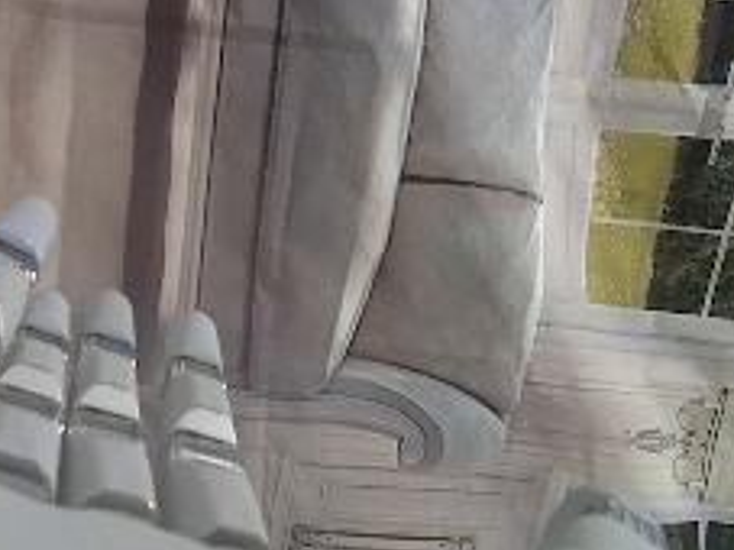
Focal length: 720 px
What's the distance to point 189,82 from the camera position? Measure in centimetres. Return JSON.
Answer:
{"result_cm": 62.4}
How far does point 305,179 lie from the point of view of this shot? Measure in centimetres. Return JSON.
Answer:
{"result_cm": 65.7}
Camera distance of point 328,503? Measure in centimetres. Return JSON.
Answer:
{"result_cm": 68.1}
